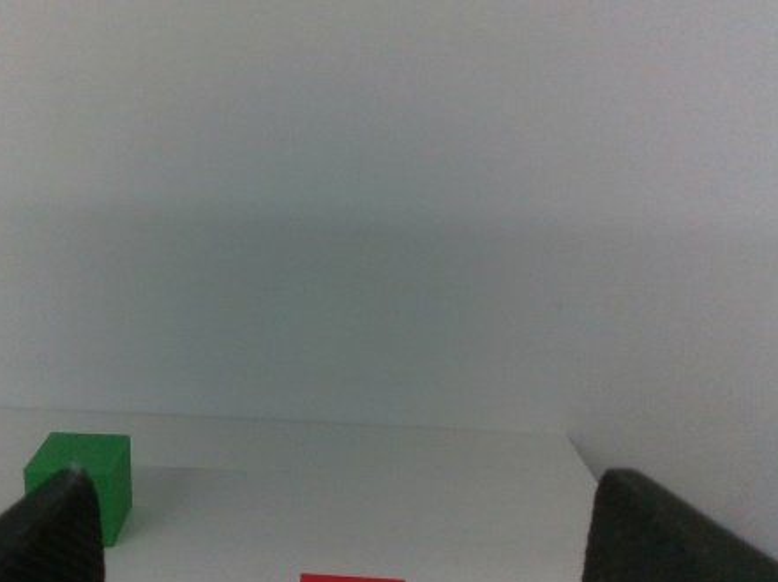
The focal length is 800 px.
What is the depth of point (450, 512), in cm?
53.7
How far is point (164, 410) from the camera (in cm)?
65.6
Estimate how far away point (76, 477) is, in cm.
11.3
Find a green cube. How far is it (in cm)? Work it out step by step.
Position in the image: (97, 452)
Edge pixels: (44, 442), (132, 501)
Apparent size = √((132 - 44)² + (501 - 442)²) = 106 px
Actual size ≈ 6.7 cm
Depth = focal length × actual size / apparent size = 800 × 6.7 / 106 = 50.6 cm
